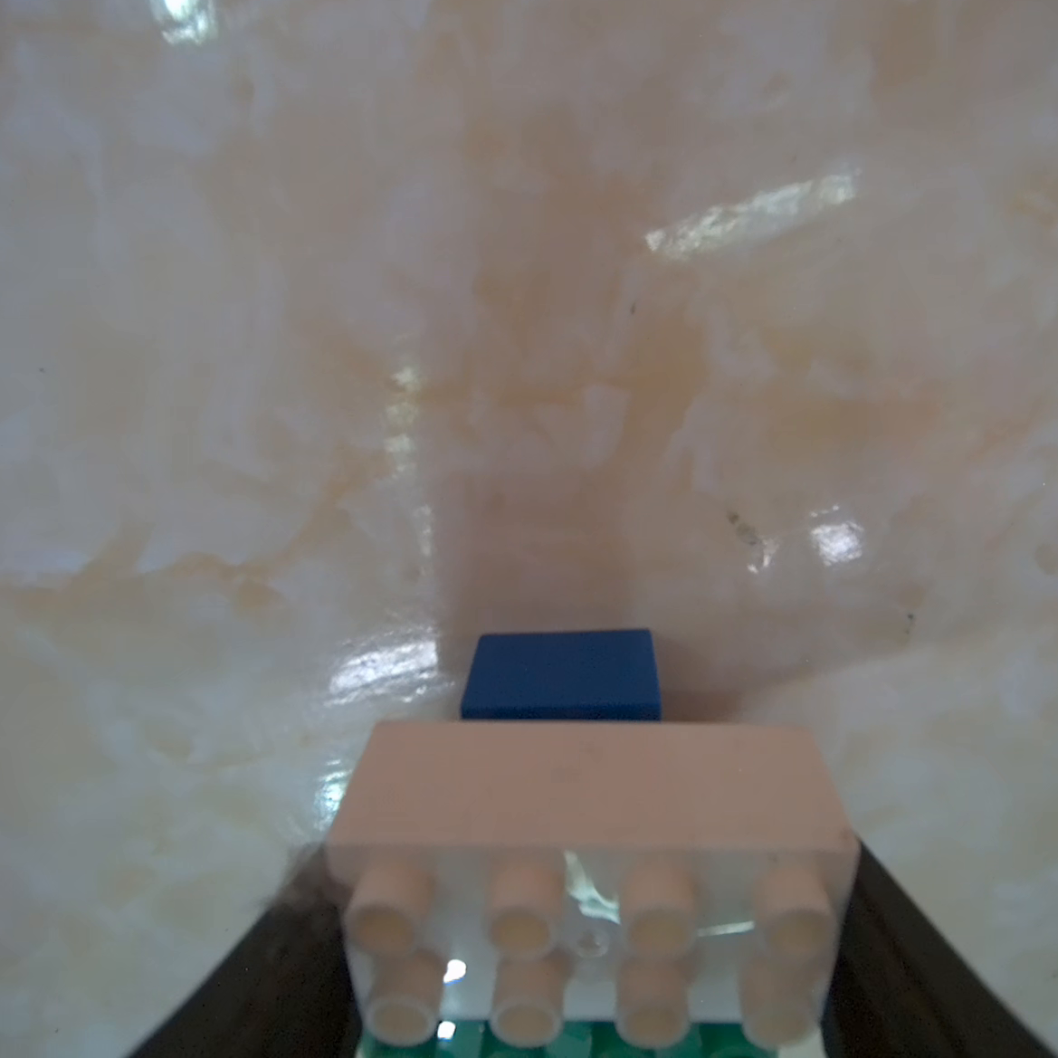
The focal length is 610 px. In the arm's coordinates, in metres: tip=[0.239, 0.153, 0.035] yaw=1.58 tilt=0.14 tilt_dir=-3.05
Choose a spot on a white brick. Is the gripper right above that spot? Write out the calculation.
White brick: at (595, 835)
Spot straight below the gripper: (580, 853)
Gap right in the image: about 0.001 m
Gap up in the image: about 0.023 m
Image right, in the arm's axes = (cos(yaw), sin(yaw)) = (cos(1.58), sin(1.58)) = (-0.009, 1.000)
Image up, in the arm's axes = (-sin(yaw), cos(yaw)) = (-1.000, -0.009)
Move = gap right * image right + gap up * image up = 0.001 * (-0.009, 1.000) + 0.023 * (-1.000, -0.009) = (-0.023, 0.001) m
Target = tip + move = (0.239, 0.153) + (-0.023, 0.001) = (0.216, 0.154) m
Distance to move = sqrt((-0.023)^2 + 0.001^2) = 0.023 m
Lined up (within 0.02 m)? 0.023 >= 0.02, so no
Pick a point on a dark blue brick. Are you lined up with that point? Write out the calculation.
Dark blue brick: at (562, 675)
Spot straight below the gripper: (580, 853)
Gap right in the image: about -0.004 m
Gap up in the image: about 0.021 m
Image right, in the arm's axes = (cos(yaw), sin(yaw)) = (cos(1.58), sin(1.58)) = (-0.009, 1.000)
Image up, in the arm's axes = (-sin(yaw), cos(yaw)) = (-1.000, -0.009)
Move = gap right * image right + gap up * image up = -0.004 * (-0.009, 1.000) + 0.021 * (-1.000, -0.009) = (-0.021, -0.004) m
Target = tip + move = (0.239, 0.153) + (-0.021, -0.004) = (0.218, 0.149) m
Distance to move = sqrt((-0.021)^2 + (-0.004)^2) = 0.021 m
Lined up (within 0.02 m)? 0.021 >= 0.02, so no
